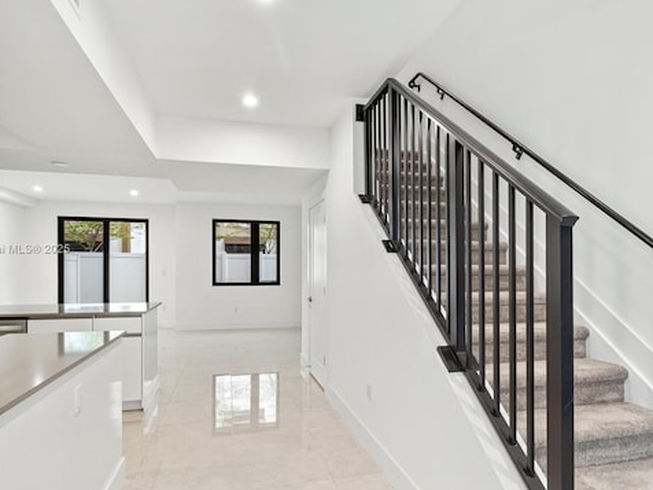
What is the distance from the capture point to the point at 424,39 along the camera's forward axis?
2.60m

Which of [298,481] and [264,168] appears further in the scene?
[264,168]

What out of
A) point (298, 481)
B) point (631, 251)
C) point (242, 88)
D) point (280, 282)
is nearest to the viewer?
point (631, 251)

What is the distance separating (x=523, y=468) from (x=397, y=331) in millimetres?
1068

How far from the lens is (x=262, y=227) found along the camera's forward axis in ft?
28.9

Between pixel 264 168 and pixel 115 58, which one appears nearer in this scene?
pixel 115 58

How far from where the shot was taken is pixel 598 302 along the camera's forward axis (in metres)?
2.39

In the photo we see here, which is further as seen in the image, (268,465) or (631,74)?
(268,465)

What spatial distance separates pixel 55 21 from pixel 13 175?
207 inches

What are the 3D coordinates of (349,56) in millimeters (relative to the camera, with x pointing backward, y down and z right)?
(-2807, -1220, 150)

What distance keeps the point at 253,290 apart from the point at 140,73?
6.05 metres

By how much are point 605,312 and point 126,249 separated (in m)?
8.49

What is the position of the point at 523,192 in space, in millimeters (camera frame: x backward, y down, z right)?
(-1436, -175, 662)

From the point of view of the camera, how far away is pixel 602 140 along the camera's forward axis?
2.34 m

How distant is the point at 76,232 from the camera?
8.47 metres

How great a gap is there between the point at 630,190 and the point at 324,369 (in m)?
3.12

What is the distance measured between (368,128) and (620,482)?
2623 millimetres

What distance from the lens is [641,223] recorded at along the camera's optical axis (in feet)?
6.99

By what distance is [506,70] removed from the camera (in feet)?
10.1

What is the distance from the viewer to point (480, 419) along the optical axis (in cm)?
172

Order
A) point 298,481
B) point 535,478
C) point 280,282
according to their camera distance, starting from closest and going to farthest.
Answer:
point 535,478, point 298,481, point 280,282

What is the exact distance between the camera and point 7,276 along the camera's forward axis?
7.67 metres

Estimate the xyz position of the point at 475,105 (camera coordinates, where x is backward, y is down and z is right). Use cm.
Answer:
(-341, -111, 118)
